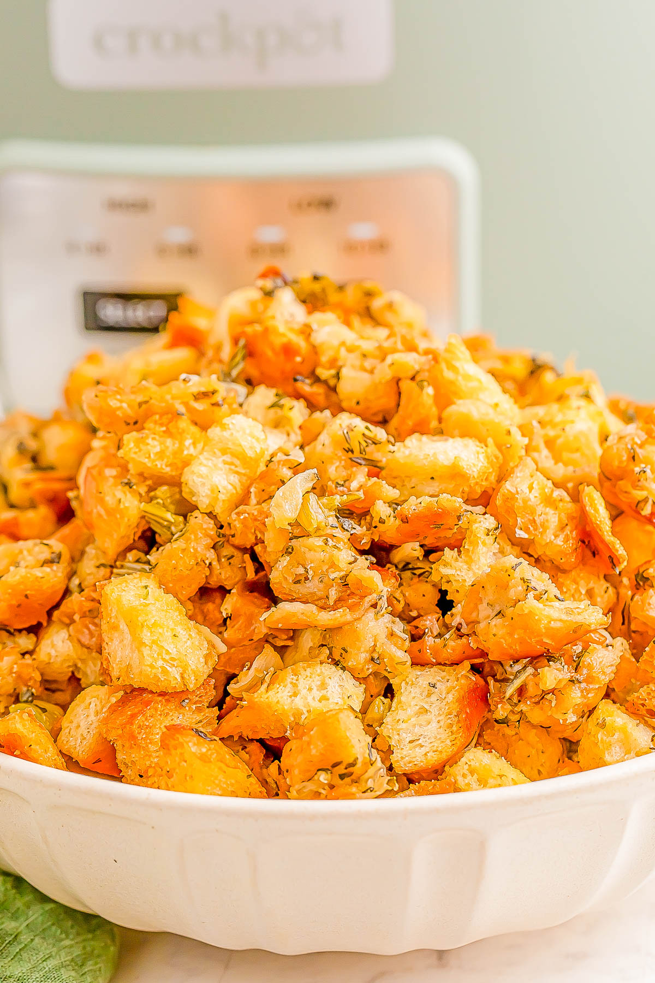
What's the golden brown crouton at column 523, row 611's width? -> about 2.4 centimetres
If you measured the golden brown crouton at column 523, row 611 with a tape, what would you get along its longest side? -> about 3.6 centimetres
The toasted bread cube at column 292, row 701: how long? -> about 3.6 centimetres
